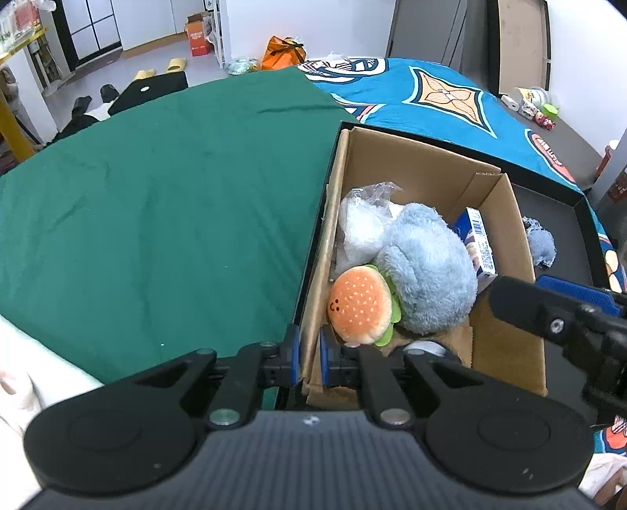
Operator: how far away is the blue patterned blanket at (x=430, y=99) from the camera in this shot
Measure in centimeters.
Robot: 45.3 cm
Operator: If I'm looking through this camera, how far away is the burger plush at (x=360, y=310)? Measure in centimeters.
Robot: 19.5 cm
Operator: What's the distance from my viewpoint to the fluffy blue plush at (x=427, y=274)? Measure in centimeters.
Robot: 17.9 cm
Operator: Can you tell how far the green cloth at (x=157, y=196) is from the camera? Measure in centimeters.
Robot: 32.2 cm
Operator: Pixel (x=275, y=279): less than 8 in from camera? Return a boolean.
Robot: False
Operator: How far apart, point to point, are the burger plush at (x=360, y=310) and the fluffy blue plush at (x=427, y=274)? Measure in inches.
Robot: 2.0 in
